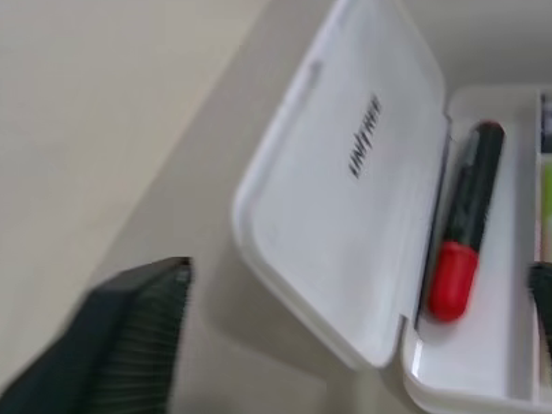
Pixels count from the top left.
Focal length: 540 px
range to point x=288, y=149 ... 0.175 meters
lens-to-point x=503, y=284 distance ... 0.224 meters
Distance (point x=324, y=202, point x=402, y=141) ... 0.071 meters
straight-line distance point x=351, y=286 to point x=294, y=394 ... 0.063 meters
depth to point x=351, y=286 ... 0.187 meters
